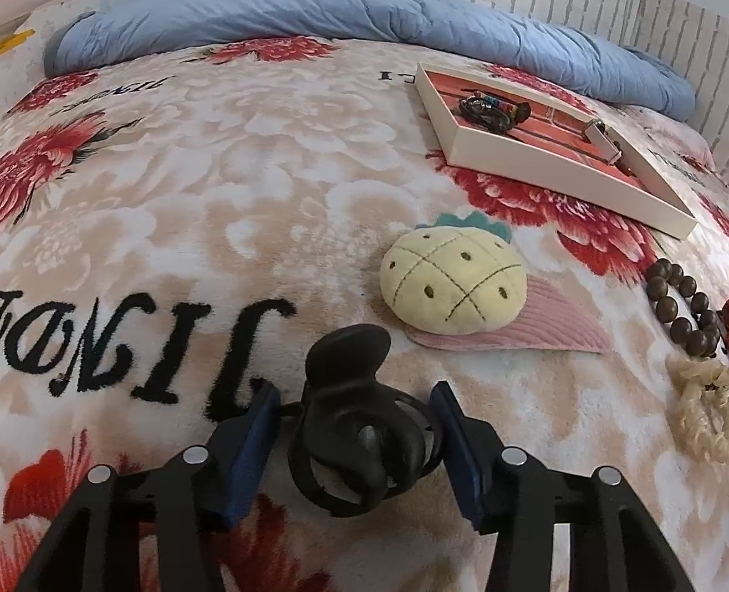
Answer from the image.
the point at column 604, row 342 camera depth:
151 millimetres.
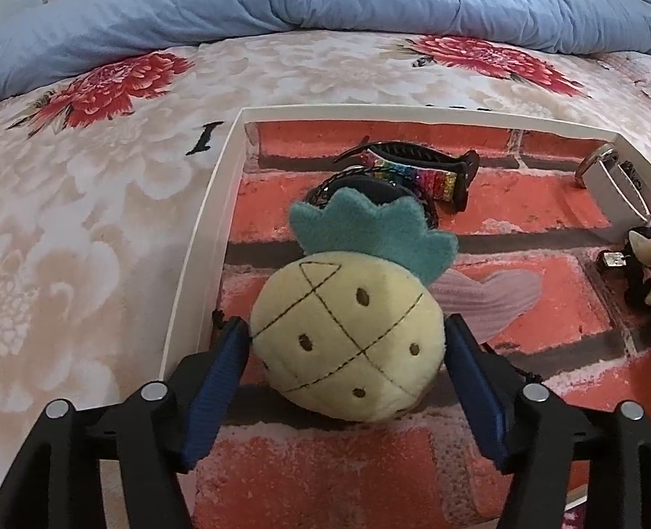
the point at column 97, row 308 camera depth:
153 millimetres.
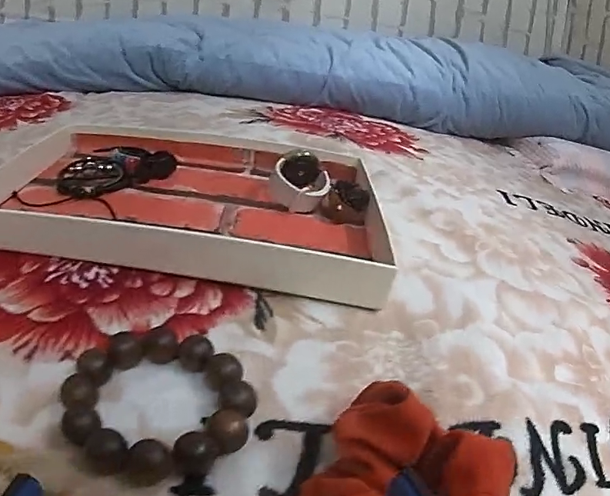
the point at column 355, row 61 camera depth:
878 millimetres.
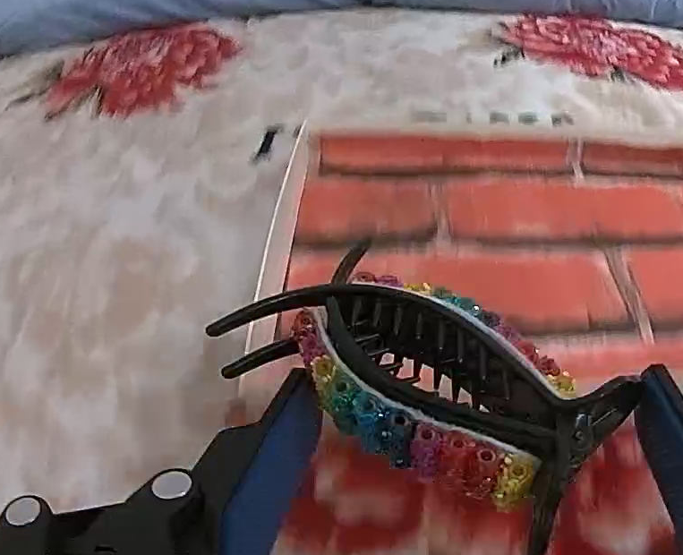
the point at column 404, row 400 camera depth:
99 millimetres.
